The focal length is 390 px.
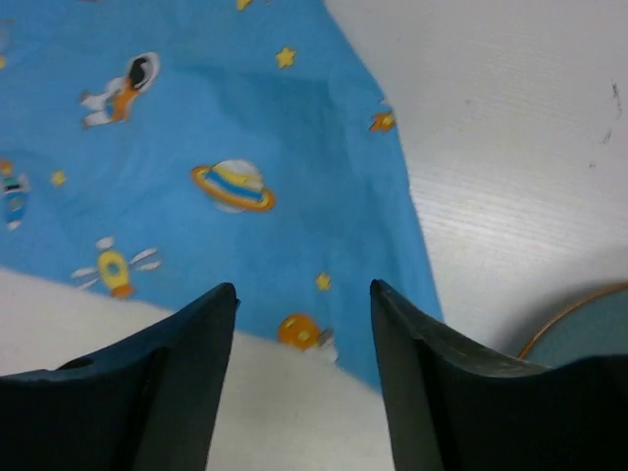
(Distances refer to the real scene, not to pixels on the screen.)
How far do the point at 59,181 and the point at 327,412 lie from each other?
261mm

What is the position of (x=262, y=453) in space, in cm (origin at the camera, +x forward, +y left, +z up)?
(26.5, 3.7, -14.8)

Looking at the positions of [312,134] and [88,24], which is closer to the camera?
[312,134]

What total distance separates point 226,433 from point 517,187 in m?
0.259

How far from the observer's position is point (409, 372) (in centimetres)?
8.6

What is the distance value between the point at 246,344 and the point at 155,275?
3.28 inches

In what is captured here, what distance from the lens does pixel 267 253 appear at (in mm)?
271

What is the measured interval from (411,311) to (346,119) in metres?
0.174

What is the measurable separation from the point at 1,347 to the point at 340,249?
0.269 metres

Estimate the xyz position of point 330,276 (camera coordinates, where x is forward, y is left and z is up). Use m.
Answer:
(0.263, -0.010, -0.026)

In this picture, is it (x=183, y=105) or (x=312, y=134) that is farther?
(x=183, y=105)

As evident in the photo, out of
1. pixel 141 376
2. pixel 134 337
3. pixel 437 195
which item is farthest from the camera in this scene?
pixel 437 195

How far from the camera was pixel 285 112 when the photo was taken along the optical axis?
272mm

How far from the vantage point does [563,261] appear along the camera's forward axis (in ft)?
0.820

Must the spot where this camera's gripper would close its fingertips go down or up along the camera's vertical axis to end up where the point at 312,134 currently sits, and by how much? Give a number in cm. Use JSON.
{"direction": "up", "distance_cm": 8.9}

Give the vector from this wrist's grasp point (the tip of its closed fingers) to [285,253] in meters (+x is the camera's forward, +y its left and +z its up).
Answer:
(0.121, 0.016, 0.009)

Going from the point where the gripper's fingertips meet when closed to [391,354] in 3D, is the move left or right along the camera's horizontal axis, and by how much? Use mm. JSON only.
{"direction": "right", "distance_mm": 26}

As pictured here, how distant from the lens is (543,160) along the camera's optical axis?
254mm

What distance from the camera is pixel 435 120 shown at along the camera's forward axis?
26.4 centimetres

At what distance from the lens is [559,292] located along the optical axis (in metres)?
0.249

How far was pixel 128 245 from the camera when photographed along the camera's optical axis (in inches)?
11.14

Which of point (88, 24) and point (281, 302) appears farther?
point (88, 24)

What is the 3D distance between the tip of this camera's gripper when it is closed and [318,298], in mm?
119

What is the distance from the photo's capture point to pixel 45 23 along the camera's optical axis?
30.2 cm

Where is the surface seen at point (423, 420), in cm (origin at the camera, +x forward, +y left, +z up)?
(7.6, -2.1, -3.6)

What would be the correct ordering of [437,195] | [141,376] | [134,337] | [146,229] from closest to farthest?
1. [141,376]
2. [134,337]
3. [437,195]
4. [146,229]

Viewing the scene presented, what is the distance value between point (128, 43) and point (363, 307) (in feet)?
0.864
